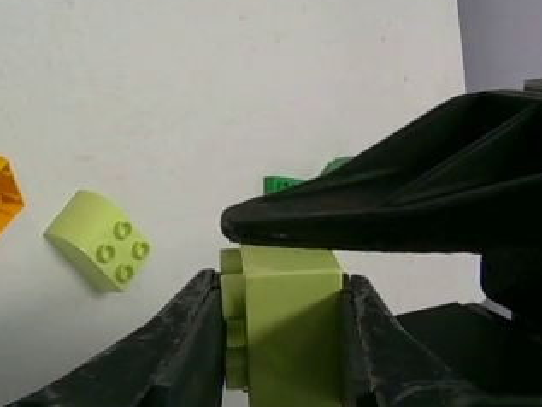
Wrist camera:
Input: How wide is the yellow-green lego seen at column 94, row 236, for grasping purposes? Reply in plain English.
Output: 2.0 in
